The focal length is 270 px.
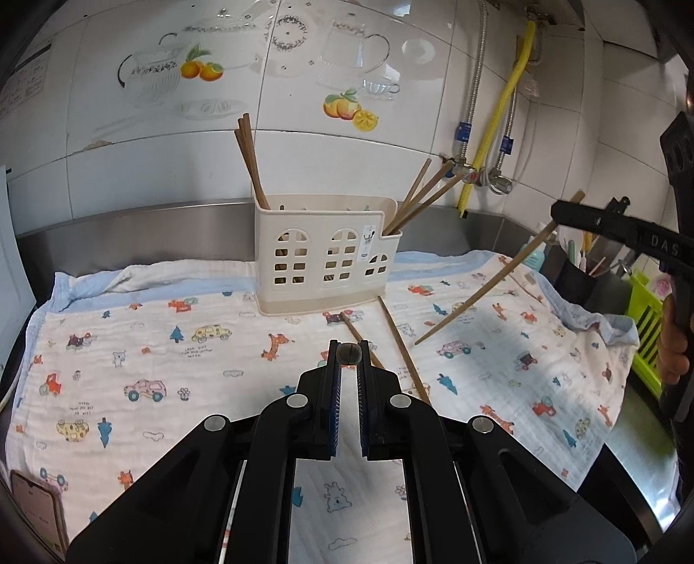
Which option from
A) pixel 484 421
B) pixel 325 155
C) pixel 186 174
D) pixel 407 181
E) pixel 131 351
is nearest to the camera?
pixel 484 421

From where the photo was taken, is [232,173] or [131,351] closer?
[131,351]

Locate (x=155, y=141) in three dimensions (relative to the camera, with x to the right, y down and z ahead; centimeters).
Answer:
(-27.9, -20.0, 26.9)

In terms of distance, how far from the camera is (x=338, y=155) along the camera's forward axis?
409 millimetres

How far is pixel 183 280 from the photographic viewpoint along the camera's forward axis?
344mm

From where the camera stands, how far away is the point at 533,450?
199 mm

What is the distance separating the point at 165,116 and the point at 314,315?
364 millimetres

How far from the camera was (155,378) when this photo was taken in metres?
0.212

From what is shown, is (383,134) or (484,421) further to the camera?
(383,134)

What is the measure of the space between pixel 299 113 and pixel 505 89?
0.418 meters

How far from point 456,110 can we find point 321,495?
25.08 inches

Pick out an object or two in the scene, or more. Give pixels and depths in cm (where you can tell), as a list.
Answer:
- green rack (646,321)
- phone (35,508)
- cream plastic utensil holder (328,256): 31.9 cm
- dark utensil pot (577,278): 45.6 cm
- chopstick (348,354)
- patterned cloth (174,360): 23.8 cm

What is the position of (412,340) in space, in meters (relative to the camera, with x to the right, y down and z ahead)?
(0.082, 0.079, 0.339)

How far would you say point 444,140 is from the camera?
46.8 centimetres

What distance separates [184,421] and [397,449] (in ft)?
0.723

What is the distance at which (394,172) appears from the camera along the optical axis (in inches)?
18.41

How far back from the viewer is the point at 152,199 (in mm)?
312

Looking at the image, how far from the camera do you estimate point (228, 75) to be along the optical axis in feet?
0.867
